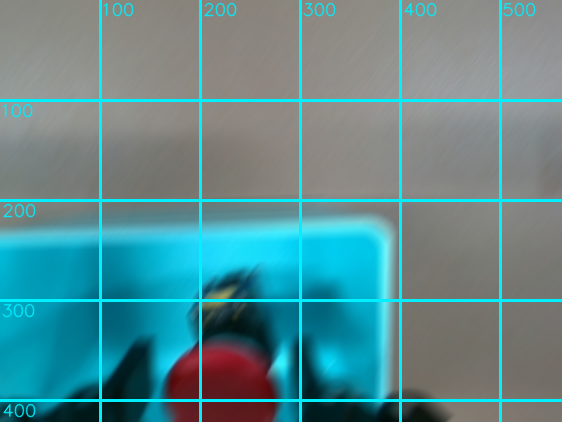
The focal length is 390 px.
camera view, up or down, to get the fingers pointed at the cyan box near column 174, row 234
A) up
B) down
A) up

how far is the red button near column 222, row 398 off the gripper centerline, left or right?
0.3 centimetres to the right.

